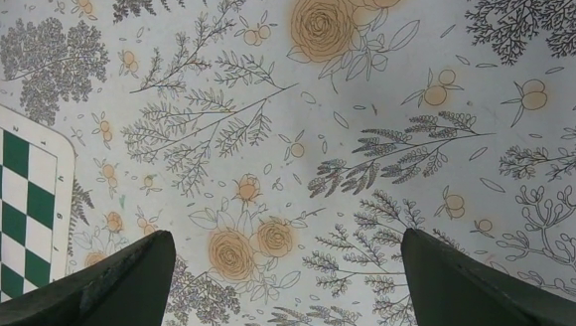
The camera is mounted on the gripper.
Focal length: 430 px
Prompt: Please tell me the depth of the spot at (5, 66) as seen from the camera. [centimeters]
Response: The spot at (5, 66) sits about 38.7 cm away.

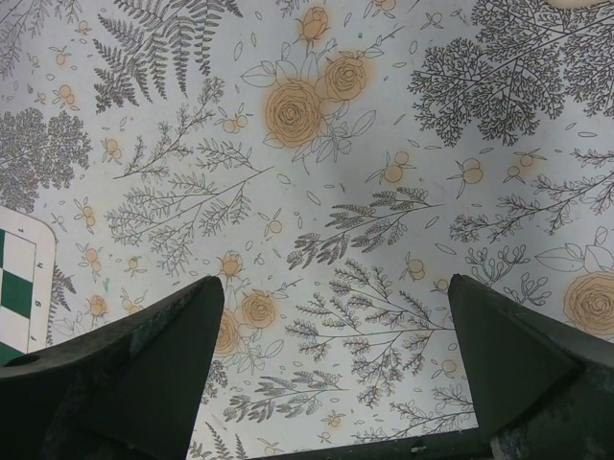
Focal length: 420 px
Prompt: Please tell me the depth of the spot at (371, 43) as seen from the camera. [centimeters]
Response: The spot at (371, 43) sits about 25.1 cm away.

